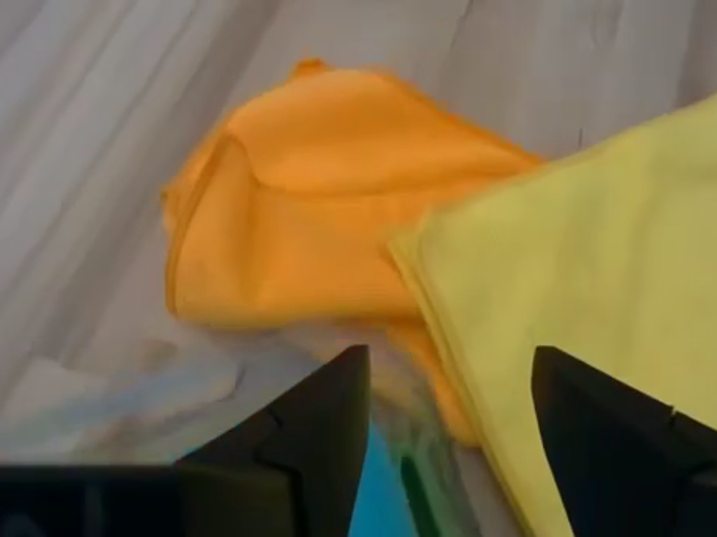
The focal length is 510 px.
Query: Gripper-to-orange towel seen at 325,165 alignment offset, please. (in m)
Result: left by 0.056 metres / up by 0.025 metres
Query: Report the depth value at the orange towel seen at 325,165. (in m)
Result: 0.259 metres
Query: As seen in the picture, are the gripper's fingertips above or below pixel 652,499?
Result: above
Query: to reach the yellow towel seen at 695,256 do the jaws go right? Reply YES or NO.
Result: YES
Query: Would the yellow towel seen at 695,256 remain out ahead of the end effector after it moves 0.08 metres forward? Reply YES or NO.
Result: YES
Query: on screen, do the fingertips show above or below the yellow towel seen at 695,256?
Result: below
